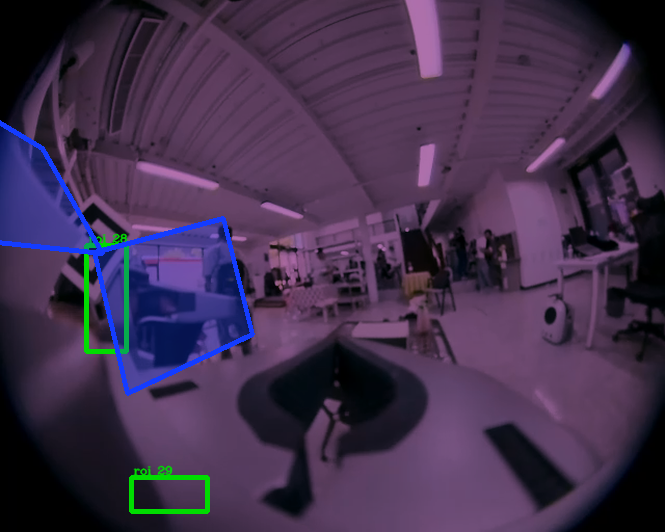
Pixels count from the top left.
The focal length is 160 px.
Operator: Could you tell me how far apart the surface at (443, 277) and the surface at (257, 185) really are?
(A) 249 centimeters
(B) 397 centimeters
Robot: (B) 397 centimeters
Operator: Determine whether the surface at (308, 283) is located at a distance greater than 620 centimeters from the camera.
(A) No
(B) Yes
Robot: (A) No
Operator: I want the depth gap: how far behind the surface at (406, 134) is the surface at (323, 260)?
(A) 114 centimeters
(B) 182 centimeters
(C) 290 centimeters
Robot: (B) 182 centimeters
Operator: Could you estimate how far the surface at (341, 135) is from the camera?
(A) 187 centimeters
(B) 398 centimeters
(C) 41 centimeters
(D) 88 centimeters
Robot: (A) 187 centimeters
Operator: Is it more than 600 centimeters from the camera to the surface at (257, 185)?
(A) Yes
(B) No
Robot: (B) No
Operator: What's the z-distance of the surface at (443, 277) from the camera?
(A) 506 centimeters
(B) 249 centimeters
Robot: (B) 249 centimeters
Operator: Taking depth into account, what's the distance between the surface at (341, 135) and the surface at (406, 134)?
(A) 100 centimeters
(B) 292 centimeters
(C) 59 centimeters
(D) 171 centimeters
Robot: (A) 100 centimeters
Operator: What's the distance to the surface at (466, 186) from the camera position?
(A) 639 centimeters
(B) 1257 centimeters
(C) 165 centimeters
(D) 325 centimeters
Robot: (D) 325 centimeters
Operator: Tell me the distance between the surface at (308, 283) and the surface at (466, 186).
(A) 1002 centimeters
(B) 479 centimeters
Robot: (B) 479 centimeters
